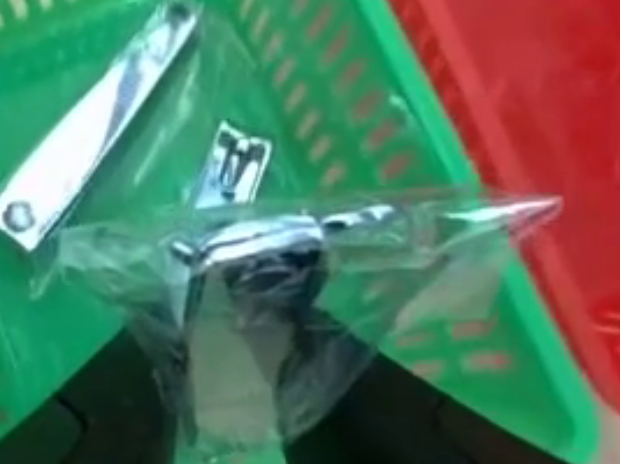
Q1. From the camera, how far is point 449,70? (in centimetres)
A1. 14.9 centimeters

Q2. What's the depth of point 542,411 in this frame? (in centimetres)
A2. 14.4 centimeters

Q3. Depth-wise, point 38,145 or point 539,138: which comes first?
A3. Point 38,145

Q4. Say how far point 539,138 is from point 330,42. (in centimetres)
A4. 7.4 centimeters

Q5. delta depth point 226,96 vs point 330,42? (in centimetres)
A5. 3.2 centimeters

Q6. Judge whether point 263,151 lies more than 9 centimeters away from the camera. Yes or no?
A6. Yes

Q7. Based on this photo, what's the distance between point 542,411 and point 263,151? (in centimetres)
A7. 8.7 centimeters

